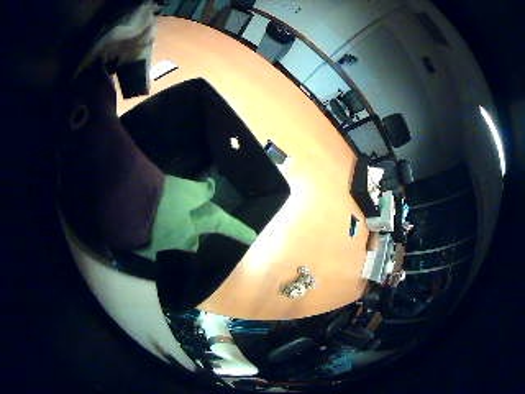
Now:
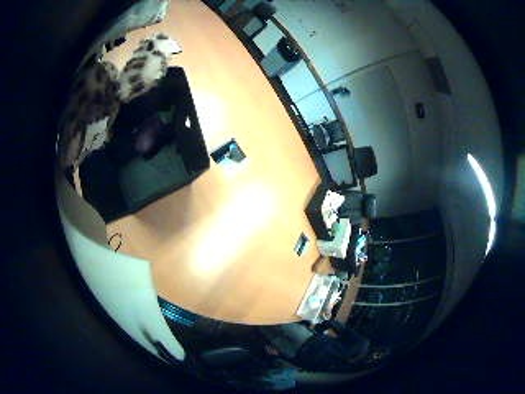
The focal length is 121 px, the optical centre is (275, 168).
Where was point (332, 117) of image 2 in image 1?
[345, 88]
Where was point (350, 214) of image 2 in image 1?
[389, 185]
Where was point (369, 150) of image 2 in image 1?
[399, 117]
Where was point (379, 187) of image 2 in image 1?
[409, 150]
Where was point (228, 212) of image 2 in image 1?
[287, 217]
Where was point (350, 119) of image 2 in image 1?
[364, 85]
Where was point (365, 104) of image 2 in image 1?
[374, 67]
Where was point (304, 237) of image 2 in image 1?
[354, 218]
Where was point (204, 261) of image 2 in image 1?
[275, 271]
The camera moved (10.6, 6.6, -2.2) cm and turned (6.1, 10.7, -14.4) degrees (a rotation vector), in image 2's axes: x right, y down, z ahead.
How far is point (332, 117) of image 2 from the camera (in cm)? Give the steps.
Match in image 1: (345, 88)
Lens distortion: too large to triangulate
Depth ~ 217.8 cm
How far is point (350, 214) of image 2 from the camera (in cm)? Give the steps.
Match in image 1: (389, 185)
Lens distortion: too large to triangulate
Depth ~ 165.7 cm
